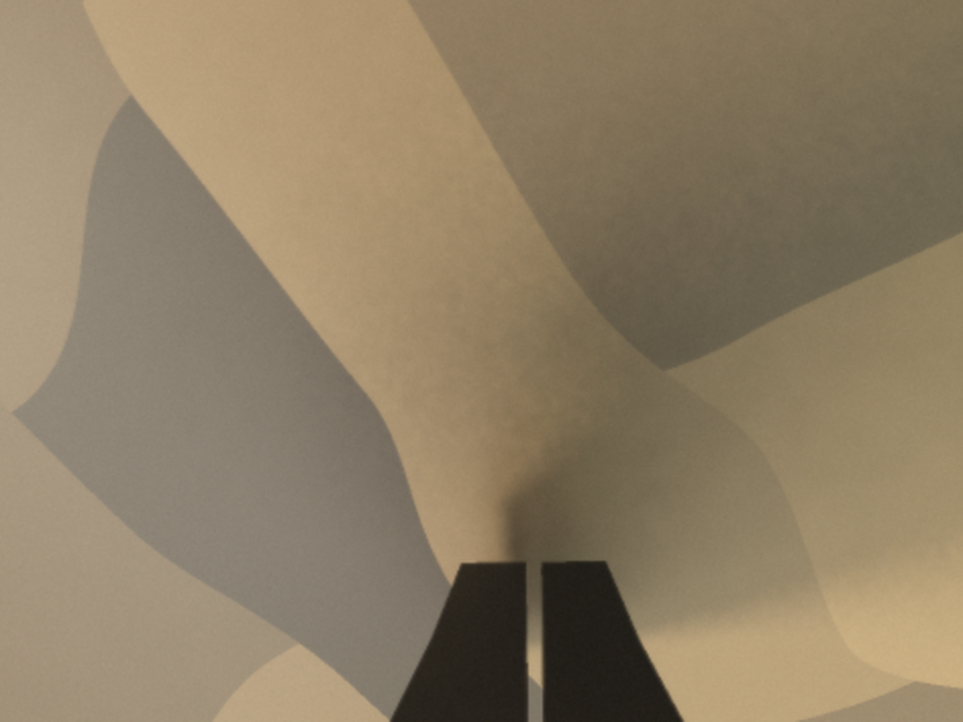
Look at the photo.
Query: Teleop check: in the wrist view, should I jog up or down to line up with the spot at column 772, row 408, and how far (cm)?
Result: Up 2.0 cm
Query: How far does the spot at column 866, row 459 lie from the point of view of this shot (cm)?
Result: 8.5 cm
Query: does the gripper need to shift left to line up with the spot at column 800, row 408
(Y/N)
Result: N
